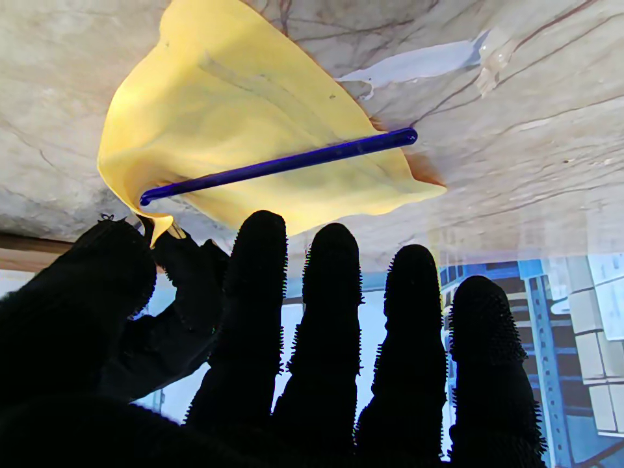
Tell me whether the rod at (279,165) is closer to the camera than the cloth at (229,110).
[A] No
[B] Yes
A

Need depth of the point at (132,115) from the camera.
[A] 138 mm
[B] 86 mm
A

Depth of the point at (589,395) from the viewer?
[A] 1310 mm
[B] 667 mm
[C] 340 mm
C

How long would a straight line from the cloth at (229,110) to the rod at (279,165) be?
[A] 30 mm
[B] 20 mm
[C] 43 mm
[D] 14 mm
C

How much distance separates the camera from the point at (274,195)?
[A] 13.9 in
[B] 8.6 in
B

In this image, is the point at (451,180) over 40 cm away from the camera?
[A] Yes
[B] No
B

